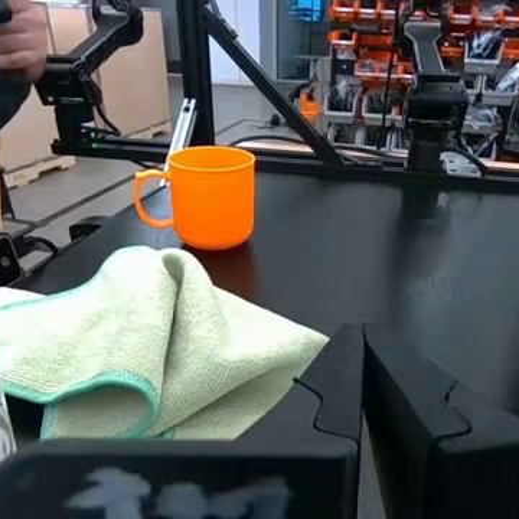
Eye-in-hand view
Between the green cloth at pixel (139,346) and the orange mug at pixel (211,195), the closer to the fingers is the green cloth.
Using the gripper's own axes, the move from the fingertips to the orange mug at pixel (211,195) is 10.9 cm to the left, 4.1 cm down and 34.7 cm forward.
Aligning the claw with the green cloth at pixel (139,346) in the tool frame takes 10.5 cm to the left and 7.5 cm down.
